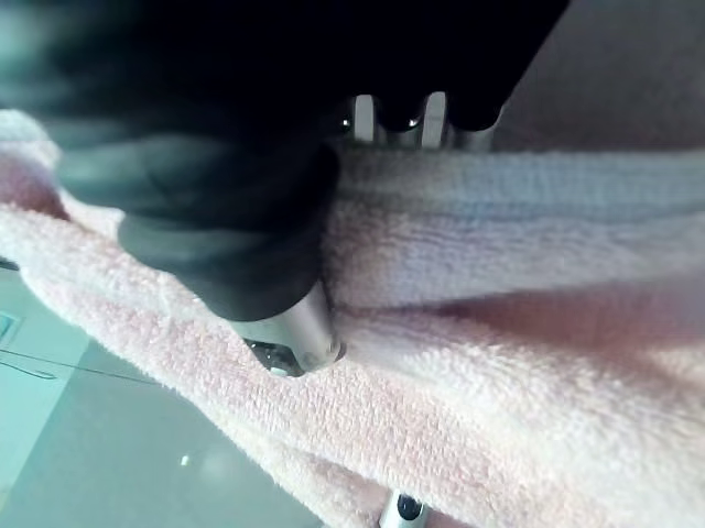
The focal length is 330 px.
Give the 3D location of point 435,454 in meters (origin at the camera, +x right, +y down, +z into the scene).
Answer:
(0.030, 0.058, 0.108)

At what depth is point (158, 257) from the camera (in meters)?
0.068

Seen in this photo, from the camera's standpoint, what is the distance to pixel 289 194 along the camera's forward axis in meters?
0.063

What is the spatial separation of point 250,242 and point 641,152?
12.2 centimetres

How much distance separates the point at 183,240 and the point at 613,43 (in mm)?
133

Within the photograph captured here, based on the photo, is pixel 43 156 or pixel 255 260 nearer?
pixel 255 260

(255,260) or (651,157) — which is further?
(651,157)

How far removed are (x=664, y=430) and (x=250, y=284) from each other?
14.2cm

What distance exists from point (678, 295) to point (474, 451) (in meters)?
0.089

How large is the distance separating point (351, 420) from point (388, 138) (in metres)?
0.090

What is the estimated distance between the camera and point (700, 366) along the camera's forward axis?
110mm

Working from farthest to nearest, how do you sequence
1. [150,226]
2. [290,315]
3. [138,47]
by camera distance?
1. [290,315]
2. [150,226]
3. [138,47]

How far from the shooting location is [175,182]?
1.92 inches

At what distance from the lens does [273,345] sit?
0.086 m

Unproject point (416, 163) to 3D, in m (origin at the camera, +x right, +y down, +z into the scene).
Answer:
(0.021, -0.032, 0.095)

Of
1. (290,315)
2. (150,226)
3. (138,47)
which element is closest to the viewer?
(138,47)

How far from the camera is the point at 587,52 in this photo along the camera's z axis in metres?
0.100

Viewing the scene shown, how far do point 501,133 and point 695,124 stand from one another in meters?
0.058

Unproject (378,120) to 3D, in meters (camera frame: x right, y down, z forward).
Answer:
(0.010, -0.043, 0.091)

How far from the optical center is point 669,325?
11.5 cm

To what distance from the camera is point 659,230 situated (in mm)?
104

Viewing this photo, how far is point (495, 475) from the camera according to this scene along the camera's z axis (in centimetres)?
11.1

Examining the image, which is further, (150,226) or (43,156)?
(43,156)
